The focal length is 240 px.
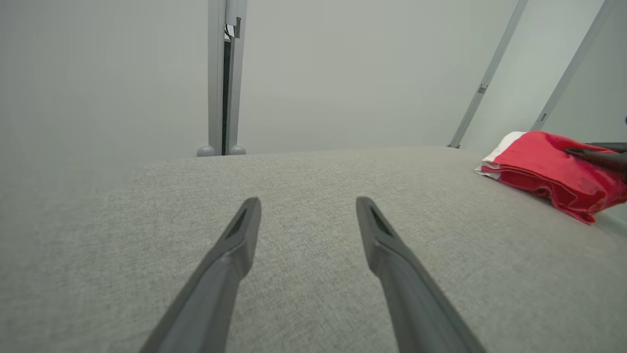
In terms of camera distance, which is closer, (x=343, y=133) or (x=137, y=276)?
(x=137, y=276)

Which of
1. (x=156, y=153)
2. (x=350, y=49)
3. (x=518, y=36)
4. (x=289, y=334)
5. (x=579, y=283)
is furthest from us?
(x=518, y=36)

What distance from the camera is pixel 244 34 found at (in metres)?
0.458

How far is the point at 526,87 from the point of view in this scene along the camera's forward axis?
35.30 inches

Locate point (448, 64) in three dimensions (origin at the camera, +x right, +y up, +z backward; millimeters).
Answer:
(434, 394, -757)

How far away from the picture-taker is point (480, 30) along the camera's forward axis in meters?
0.744

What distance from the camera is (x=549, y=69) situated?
83.9 centimetres

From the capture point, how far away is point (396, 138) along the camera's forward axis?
833 millimetres

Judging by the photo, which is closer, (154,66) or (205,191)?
(205,191)

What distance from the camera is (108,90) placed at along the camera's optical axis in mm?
399

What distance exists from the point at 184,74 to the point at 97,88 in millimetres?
141

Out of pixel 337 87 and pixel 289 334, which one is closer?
pixel 289 334

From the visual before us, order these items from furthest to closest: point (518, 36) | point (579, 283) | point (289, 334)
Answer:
point (518, 36)
point (579, 283)
point (289, 334)

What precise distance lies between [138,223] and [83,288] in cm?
4.9

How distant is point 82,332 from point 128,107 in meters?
0.462

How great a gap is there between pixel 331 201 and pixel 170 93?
41.8 cm

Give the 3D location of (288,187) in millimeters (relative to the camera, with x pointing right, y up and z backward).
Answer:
(-22, 0, -219)

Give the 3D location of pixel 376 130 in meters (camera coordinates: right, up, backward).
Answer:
(0.202, 0.182, -0.765)

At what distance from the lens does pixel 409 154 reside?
1.281 feet

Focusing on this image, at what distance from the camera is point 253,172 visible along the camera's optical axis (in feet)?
0.776

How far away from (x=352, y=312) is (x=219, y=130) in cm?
51.1

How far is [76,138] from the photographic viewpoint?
411 mm
